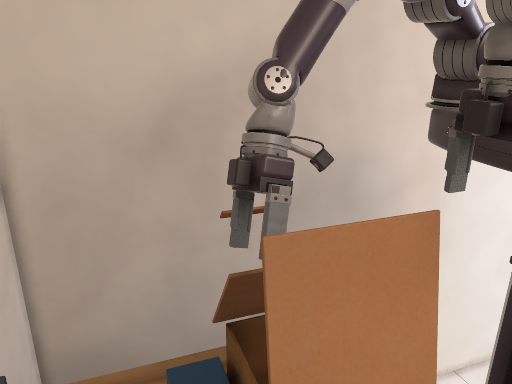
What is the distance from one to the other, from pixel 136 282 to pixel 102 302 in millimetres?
106

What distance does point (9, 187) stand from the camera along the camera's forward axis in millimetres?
975

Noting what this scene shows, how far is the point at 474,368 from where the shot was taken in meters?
1.854

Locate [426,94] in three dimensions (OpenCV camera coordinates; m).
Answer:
(0.549, -0.314, 1.316)

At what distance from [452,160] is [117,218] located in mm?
845

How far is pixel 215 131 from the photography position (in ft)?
3.639

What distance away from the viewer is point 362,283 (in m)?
0.453

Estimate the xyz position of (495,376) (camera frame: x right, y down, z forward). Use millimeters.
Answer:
(600, 462, 1025)

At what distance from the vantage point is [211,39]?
103.1cm

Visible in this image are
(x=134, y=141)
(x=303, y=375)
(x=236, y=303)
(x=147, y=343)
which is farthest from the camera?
(x=147, y=343)

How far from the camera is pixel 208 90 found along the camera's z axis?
1.068 m

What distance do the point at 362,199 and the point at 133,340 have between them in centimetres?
84.3

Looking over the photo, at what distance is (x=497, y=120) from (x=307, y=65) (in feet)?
0.795

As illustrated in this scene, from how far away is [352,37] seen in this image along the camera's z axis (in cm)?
116.4

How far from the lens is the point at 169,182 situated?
3.636 ft

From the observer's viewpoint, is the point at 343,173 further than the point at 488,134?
Yes

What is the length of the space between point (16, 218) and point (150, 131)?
0.388m

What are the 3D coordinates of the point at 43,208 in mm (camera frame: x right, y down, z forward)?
(-528, 41, 1016)

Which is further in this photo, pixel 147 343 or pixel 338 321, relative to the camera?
pixel 147 343

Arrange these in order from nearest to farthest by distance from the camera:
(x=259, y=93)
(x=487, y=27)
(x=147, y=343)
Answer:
(x=259, y=93) → (x=487, y=27) → (x=147, y=343)

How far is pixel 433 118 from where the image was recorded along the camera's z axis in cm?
83.7

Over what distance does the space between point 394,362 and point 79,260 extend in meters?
0.875
